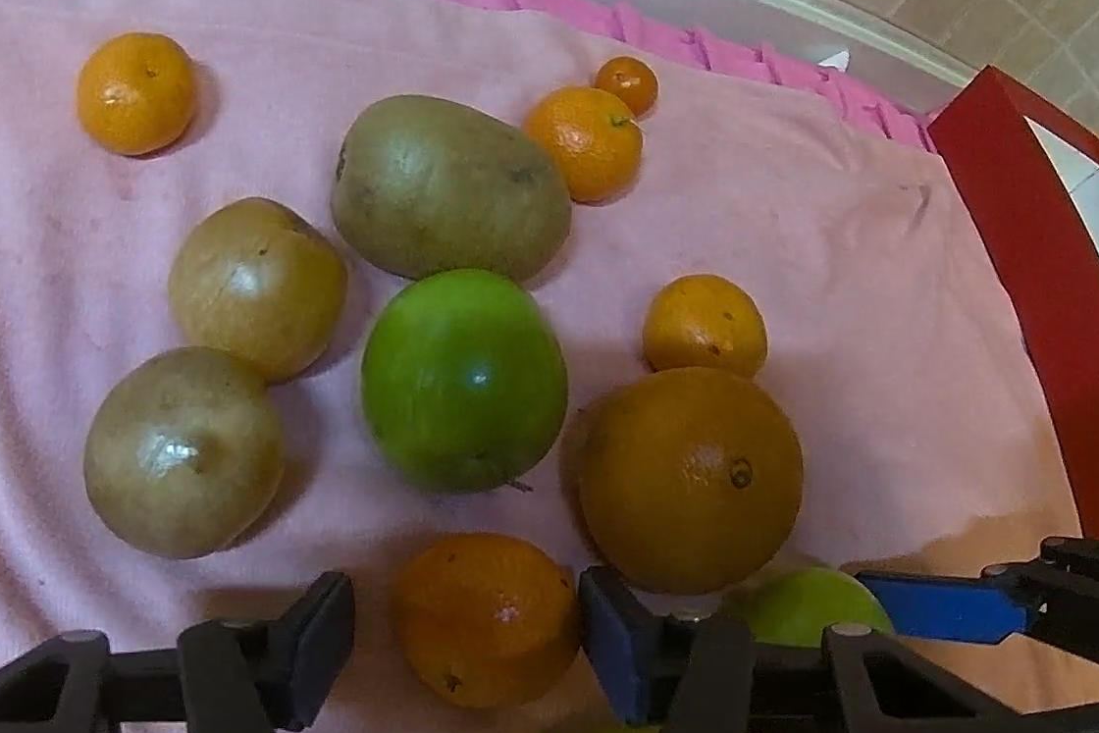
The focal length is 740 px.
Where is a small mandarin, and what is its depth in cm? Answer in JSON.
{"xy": [487, 618], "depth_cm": 14.3}
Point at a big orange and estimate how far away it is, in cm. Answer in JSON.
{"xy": [692, 475], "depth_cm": 16.2}
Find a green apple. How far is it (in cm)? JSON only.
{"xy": [463, 379], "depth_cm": 16.1}
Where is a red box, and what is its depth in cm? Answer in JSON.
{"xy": [1056, 273], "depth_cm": 30.5}
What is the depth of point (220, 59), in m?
0.219
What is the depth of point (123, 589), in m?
0.149
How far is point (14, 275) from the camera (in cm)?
16.4
